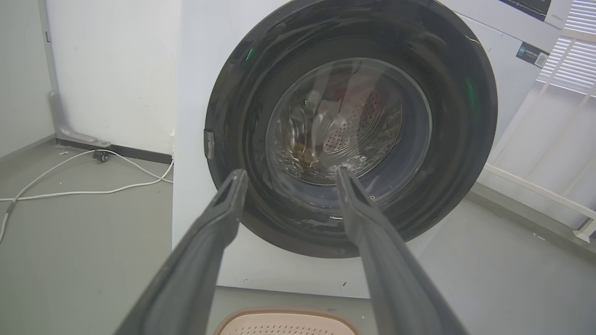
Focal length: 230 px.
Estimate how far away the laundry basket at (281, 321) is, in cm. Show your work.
True size ≈ 25.3 cm
Opposite edges: (221, 321), (348, 321)
Size in the image = 348 − 221 = 127 px
Distance = focal length × true size ÷ size in the image = 230 × 25.3 ÷ 127 = 45.8 cm
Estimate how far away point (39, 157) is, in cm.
92.0
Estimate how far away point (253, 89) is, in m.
0.346
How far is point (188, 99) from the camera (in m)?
0.360
